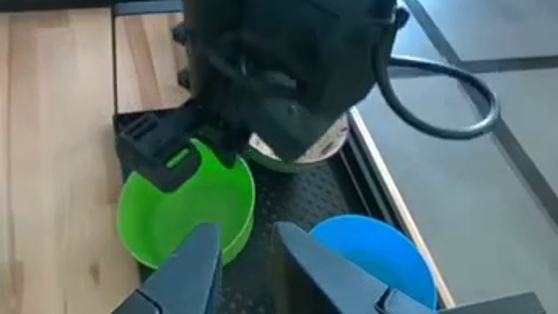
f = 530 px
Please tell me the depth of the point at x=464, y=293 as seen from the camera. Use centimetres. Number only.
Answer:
150.4
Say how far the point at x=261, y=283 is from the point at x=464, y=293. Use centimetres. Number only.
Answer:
117.8
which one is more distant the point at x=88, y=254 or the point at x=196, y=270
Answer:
point at x=88, y=254
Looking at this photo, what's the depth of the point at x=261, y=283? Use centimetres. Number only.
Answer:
47.4
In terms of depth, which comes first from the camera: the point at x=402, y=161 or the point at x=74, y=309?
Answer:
point at x=74, y=309
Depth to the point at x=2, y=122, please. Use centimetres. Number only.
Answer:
52.1
